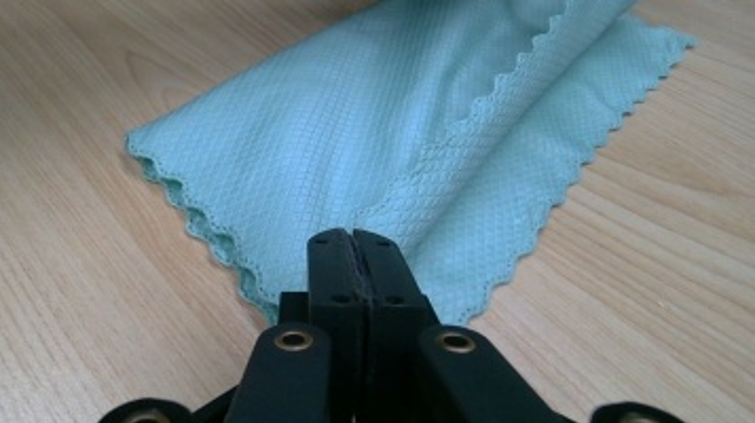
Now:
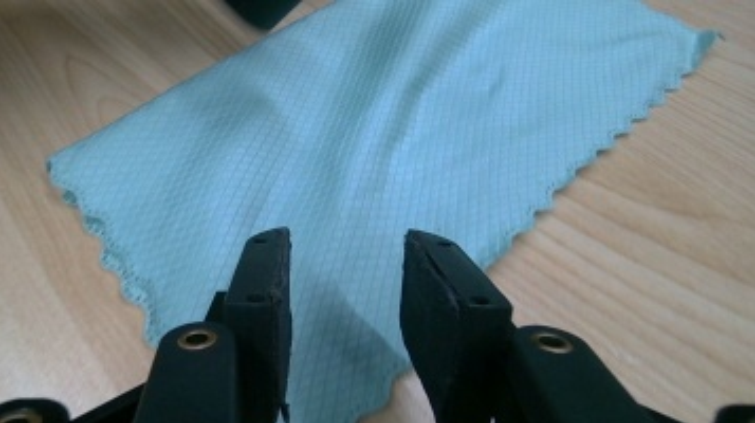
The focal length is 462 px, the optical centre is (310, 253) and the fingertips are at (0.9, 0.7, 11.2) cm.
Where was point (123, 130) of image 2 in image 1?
[189, 114]
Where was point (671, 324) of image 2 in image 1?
[708, 281]
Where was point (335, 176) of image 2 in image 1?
[389, 148]
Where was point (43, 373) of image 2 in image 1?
[145, 327]
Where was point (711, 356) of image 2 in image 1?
[747, 308]
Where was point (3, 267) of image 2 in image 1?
[93, 235]
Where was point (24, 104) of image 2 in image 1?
[93, 94]
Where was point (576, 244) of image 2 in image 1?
[614, 214]
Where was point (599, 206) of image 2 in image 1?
[630, 184]
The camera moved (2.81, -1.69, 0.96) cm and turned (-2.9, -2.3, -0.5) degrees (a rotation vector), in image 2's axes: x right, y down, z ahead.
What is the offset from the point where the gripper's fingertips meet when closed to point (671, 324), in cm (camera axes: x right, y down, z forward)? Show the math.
In image 1: (708, 281)
Lens distortion: small
Corrected for the turn = (708, 281) rotated by (2.9, 2.3, 0.5) degrees = (740, 262)
Parallax in x = 740 - 671 = 69 px
Pixels from centre = 740 - 310 = 430 px
Depth = (focal length * move right - pixels from centre * move ahead) / parallax = (462 * 2.81 - 430 * 0.96) / 69 = (1298.22 - 412.8) / 69 = 885.42 / 69 = 12.8 cm
Right of the camera = (x - centre x) * depth / focal length = (671 - 310) * 12.8 / 462 = 10.0 cm
Down from the camera = (y - centre y) * depth / focal length = (324 - 253) * 12.8 / 462 = 2.0 cm
From the fingertips = (right, down, depth) - fingertips = (10.0, 2.0, 12.8) - (0.9, 0.7, 11.2) = (9.1, 1.3, 1.6) cm
Between the fingers? no
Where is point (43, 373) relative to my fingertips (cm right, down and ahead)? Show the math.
In image 1: (145, 327)
Lens distortion: small
Corrected for the turn = (145, 327) rotated by (2.9, 2.3, 0.5) degrees = (166, 301)
Parallax in x = 166 - 43 = 123 px
Pixels from centre = 166 - 310 = -144 px
Depth = (focal length * move right - pixels from centre * move ahead) / parallax = (462 * 2.81 - (-144) * 0.96) / 123 = (1298.22 - (-138.24)) / 123 = 1436.46 / 123 = 11.7 cm
Right of the camera = (x - centre x) * depth / focal length = (43 - 310) * 11.7 / 462 = -6.8 cm
Down from the camera = (y - centre y) * depth / focal length = (373 - 253) * 11.7 / 462 = 3.0 cm
From the fingertips = (right, down, depth) - fingertips = (-6.8, 3.0, 11.7) - (0.9, 0.7, 11.2) = (-7.7, 2.3, 0.5) cm
Between the fingers? no
